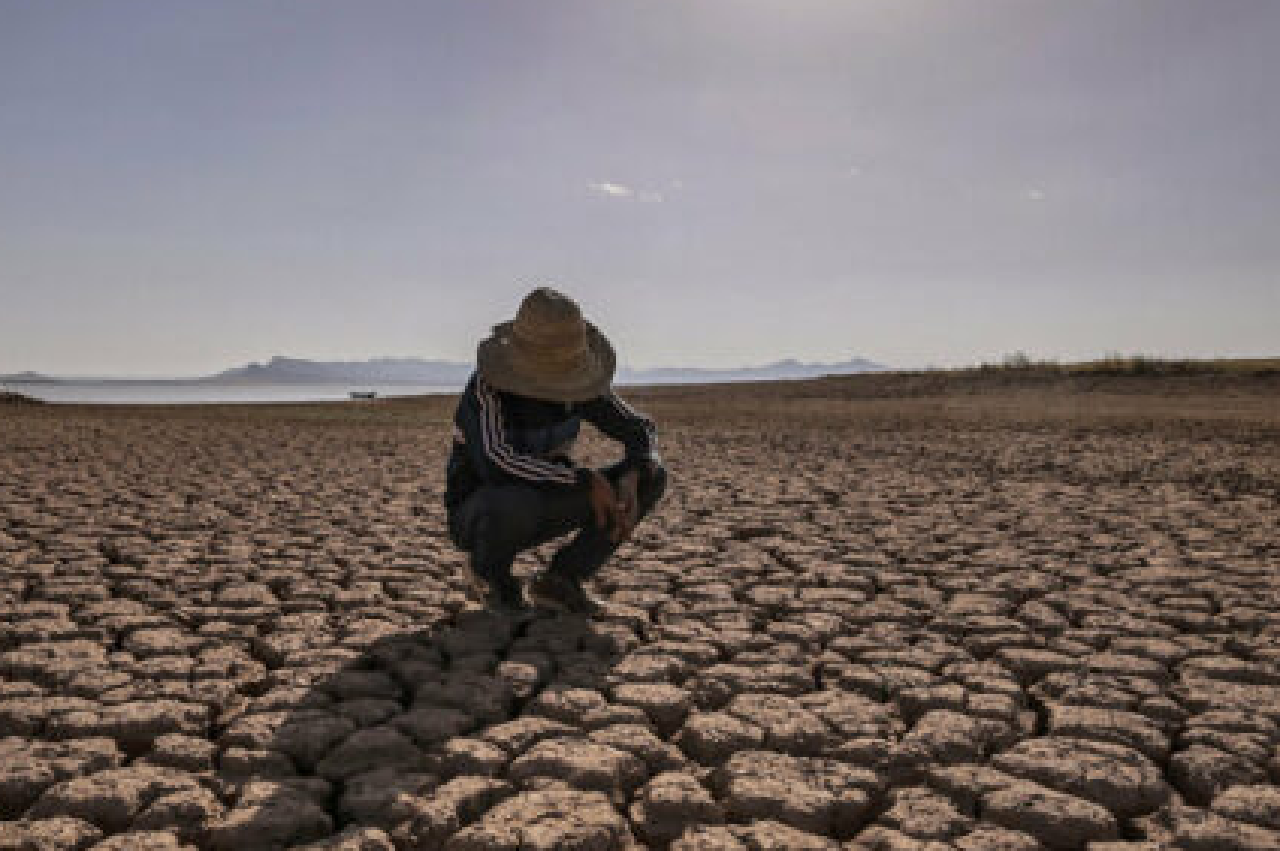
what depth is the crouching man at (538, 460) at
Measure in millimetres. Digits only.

3482

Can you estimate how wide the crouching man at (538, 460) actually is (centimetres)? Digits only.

62.0

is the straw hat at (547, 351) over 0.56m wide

No

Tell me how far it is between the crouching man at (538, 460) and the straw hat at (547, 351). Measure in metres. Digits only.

0.324

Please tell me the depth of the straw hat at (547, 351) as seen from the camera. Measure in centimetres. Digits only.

336.9

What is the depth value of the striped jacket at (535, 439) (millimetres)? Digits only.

3557

